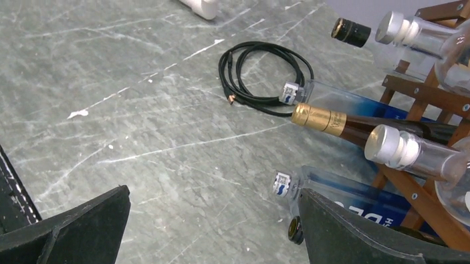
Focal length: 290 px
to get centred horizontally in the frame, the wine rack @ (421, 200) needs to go left.
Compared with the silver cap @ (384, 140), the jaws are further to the left in the image.
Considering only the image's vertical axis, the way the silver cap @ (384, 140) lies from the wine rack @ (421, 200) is up.
